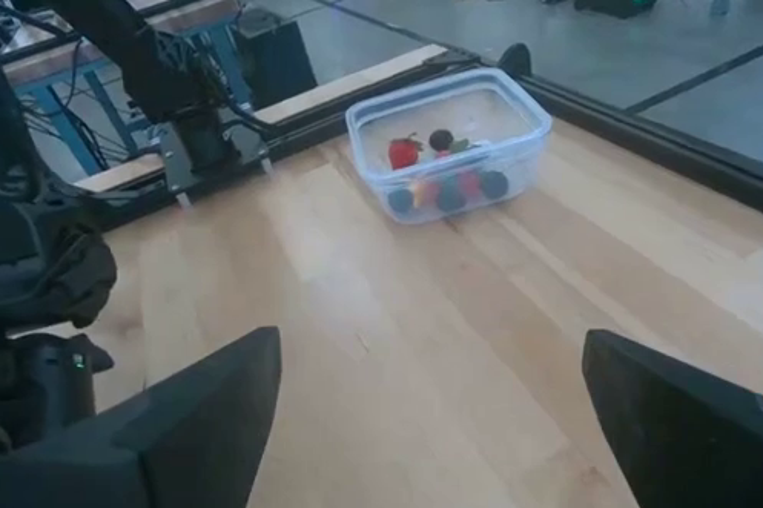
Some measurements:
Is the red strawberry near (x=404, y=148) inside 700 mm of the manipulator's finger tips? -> yes
